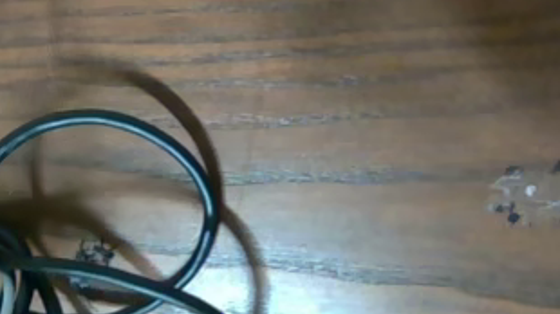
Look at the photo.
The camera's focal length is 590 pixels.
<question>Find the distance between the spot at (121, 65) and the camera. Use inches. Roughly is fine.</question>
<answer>7</answer>
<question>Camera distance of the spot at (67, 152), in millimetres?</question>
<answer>184</answer>
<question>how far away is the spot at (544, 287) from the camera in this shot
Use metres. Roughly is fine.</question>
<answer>0.17</answer>
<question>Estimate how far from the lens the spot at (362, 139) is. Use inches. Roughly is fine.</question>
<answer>7</answer>
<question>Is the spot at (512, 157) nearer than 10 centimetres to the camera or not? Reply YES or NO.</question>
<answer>NO</answer>
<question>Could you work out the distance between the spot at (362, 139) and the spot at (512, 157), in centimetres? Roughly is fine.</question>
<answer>4</answer>
